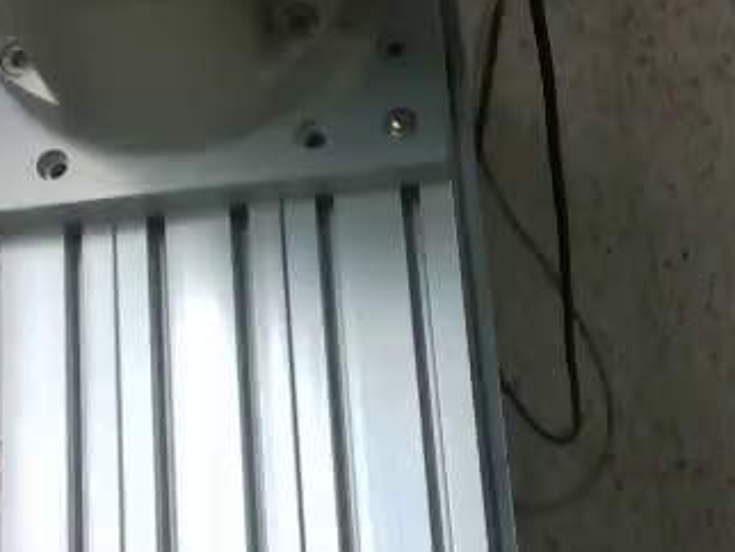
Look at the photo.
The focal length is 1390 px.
500mm — is the spot at pixel (674, 368) closer than that to the camera?
no
Estimate the distance from the camera to the spot at pixel (117, 327).
~479mm
Checking: how far is the spot at pixel (144, 37) from my camera right now?
~418mm
what is distance of the spot at pixel (526, 10) to the camera
~1353mm
In this picture, how far from the camera is the spot at pixel (402, 26)?
~479mm
